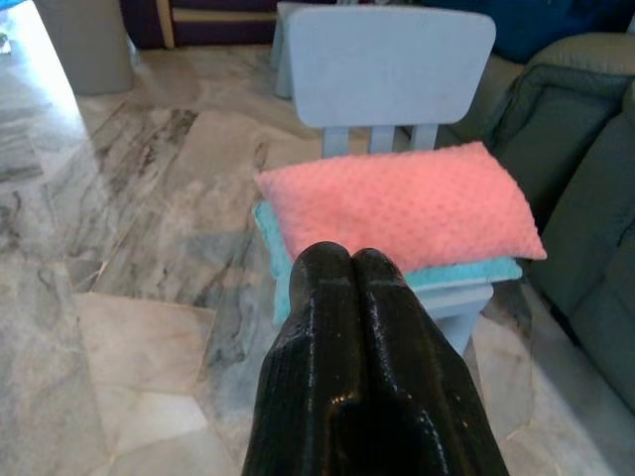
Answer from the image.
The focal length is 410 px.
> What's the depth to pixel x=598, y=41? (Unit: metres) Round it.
It's 0.86 m away.
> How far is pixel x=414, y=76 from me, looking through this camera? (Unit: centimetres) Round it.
I'd estimate 71 cm.
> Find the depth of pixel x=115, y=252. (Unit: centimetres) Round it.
105 cm or so.
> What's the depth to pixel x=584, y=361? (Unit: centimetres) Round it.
I'd say 97 cm.
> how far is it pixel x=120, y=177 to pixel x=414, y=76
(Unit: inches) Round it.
That's roughly 38 in.
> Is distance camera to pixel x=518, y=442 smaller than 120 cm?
yes
